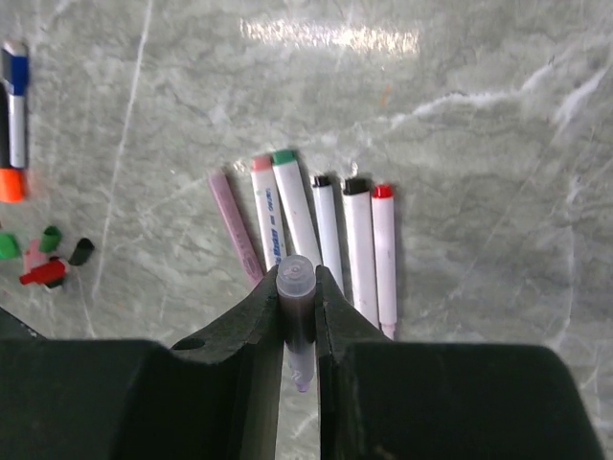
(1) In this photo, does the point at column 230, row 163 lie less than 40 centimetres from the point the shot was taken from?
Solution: Yes
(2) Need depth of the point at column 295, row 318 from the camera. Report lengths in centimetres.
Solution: 12.7 centimetres
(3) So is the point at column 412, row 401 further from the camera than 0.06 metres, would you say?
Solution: No
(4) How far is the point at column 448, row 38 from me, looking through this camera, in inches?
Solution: 5.8 inches
